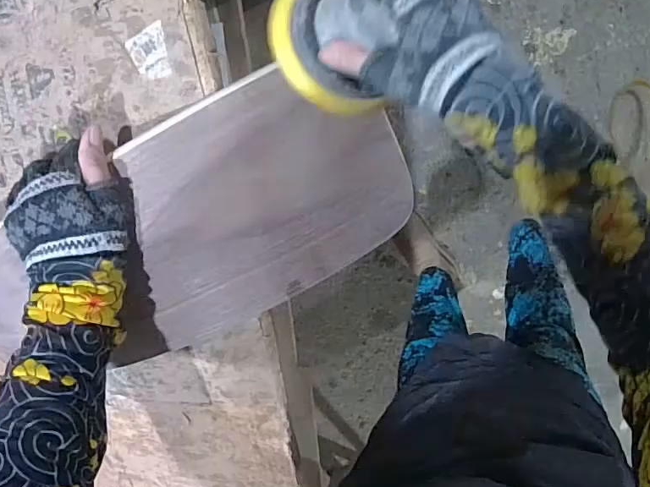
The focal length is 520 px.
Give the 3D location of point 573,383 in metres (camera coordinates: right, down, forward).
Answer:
(0.344, 0.182, 0.634)

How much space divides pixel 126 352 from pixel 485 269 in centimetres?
98.7

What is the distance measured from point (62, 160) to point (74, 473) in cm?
22.7

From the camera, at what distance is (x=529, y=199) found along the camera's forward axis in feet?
1.060

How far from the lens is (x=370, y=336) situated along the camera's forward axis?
1388mm

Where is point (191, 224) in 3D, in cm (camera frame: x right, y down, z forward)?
(-10.2, -1.5, 39.4)

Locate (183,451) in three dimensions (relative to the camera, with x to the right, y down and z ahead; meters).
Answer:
(-0.162, 0.241, 0.555)

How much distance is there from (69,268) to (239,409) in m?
0.239

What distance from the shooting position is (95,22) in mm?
348

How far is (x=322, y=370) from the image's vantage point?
144.1 centimetres

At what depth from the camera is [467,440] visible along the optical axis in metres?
0.558

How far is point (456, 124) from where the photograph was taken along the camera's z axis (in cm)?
31.8

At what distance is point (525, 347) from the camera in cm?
75.3

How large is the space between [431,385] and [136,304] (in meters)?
0.494

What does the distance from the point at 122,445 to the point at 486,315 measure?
95.3cm

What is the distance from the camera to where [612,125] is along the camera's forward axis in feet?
3.344

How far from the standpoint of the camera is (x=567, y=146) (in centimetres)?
29.6
